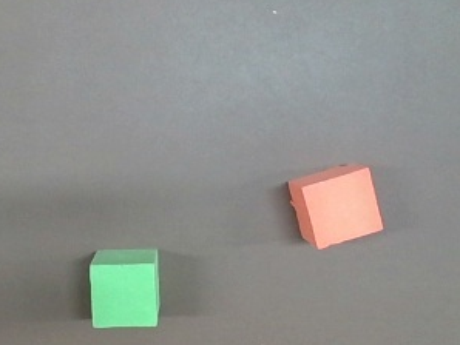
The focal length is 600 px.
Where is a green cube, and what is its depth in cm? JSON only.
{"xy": [122, 274], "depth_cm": 53.8}
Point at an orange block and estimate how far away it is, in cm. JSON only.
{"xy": [335, 200], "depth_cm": 52.3}
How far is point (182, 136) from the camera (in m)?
0.572
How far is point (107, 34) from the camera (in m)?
0.554
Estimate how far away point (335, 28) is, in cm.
55.3
